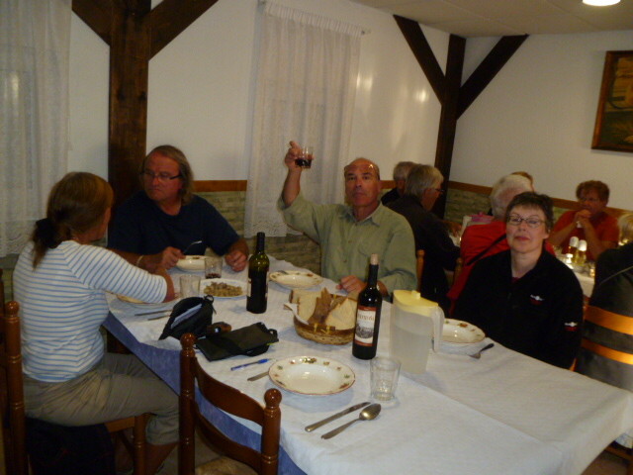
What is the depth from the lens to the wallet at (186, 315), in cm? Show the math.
Edges: (159, 339), (212, 297)
Real size across the view ≈ 22.0 cm
Size in the image = sqrt((212 - 159)^2 + (339 - 297)^2) = 68 px
Focal length ≈ 510 px
Distance from the camera = focal length * real size / size in the image = 510 * 22.0 / 68 = 165.0 cm
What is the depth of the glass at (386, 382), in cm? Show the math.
Edges: (383, 356), (383, 402)
Real size across the view ≈ 12.4 cm
Size in the image = 402 - 356 = 46 px
Distance from the camera = focal length * real size / size in the image = 510 * 12.4 / 46 = 137.5 cm
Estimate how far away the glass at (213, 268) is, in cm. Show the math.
Edges: (213, 256), (213, 278)
Real size across the view ≈ 10.2 cm
Size in the image = 278 - 256 = 22 px
Distance from the camera = focal length * real size / size in the image = 510 * 10.2 / 22 = 236.5 cm
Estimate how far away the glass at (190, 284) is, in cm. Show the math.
Edges: (189, 274), (189, 297)
Real size across the view ≈ 8.7 cm
Size in the image = 297 - 274 = 23 px
Distance from the camera = focal length * real size / size in the image = 510 * 8.7 / 23 = 192.9 cm
